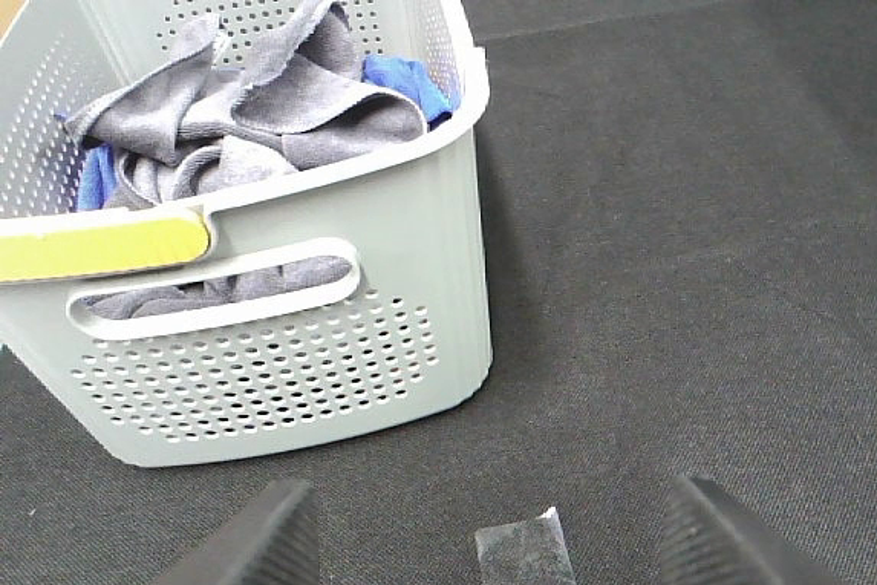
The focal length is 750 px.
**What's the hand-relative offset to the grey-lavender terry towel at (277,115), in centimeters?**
12.2 centimetres left / 3.3 centimetres up / 38.0 centimetres forward

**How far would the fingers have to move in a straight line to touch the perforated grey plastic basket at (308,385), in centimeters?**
28.0 centimetres

